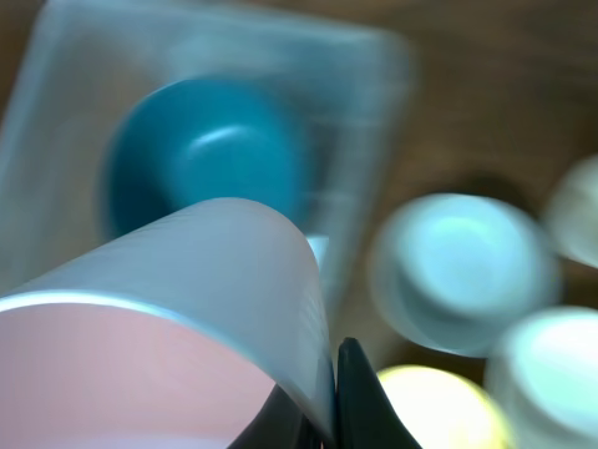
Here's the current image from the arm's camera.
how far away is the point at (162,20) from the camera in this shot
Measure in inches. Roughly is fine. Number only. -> 18
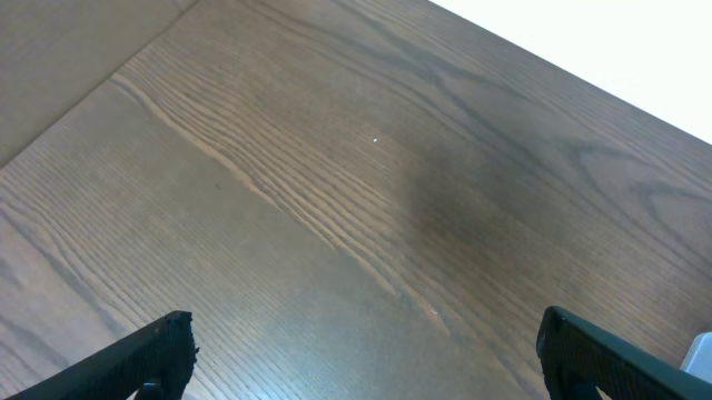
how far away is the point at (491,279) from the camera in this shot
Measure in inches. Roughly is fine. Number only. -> 14
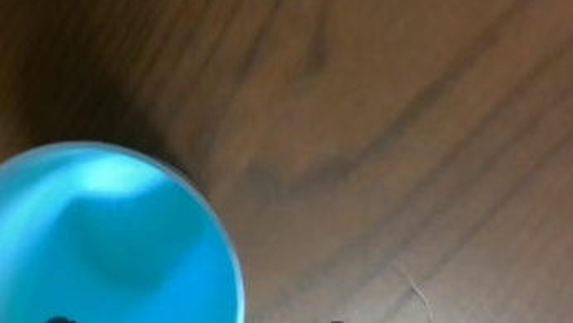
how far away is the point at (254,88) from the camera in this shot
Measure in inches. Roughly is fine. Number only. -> 8
